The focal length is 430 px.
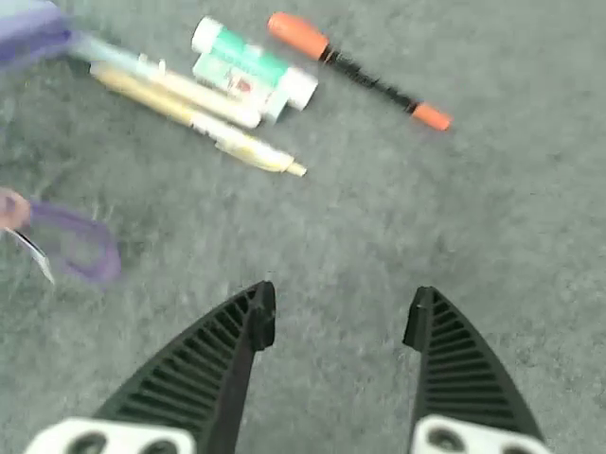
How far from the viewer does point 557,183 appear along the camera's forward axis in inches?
12.64

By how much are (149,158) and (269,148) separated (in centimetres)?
7.4

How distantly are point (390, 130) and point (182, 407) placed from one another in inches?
10.01

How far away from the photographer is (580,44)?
0.345 meters

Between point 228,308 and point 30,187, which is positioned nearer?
point 228,308

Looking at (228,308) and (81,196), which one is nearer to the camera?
(228,308)

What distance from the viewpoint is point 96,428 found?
0.072m

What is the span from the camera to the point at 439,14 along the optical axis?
1.058 ft

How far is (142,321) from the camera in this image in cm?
25.3

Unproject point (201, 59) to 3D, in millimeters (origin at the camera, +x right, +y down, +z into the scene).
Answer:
(-69, -104, 265)

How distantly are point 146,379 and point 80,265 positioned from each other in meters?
0.191

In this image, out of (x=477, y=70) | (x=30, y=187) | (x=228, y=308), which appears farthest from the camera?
(x=477, y=70)

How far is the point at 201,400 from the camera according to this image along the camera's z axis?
0.085 metres

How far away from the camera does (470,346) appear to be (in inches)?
3.95

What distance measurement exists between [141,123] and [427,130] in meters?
0.193

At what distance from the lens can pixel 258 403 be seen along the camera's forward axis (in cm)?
26.1

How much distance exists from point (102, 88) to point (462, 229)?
25.3 cm

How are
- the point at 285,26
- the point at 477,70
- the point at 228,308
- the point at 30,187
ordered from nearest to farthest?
1. the point at 228,308
2. the point at 30,187
3. the point at 285,26
4. the point at 477,70

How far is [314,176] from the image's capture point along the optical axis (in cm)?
28.4

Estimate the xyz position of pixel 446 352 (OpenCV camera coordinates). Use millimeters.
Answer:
(31, 29, 98)

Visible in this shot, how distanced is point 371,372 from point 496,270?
114mm

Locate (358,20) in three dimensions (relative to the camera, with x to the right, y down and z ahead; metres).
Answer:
(0.032, -0.149, 0.308)

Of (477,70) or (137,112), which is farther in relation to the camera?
(477,70)
